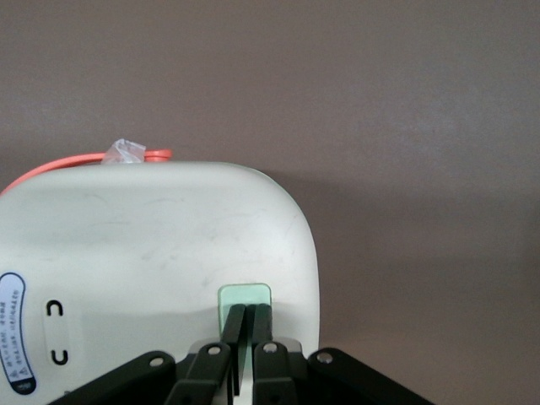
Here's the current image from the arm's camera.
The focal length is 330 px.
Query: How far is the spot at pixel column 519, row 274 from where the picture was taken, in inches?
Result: It's roughly 13.7 in from the lens.
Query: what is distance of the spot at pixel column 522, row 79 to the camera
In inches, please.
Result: 12.8 in or so.
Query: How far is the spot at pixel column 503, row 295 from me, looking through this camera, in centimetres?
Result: That's 35.2 cm.
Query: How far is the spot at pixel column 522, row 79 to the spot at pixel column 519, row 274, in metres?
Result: About 0.204 m apart.
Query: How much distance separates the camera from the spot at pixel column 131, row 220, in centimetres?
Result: Depth: 15.5 cm.
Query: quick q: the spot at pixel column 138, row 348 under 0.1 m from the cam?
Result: no
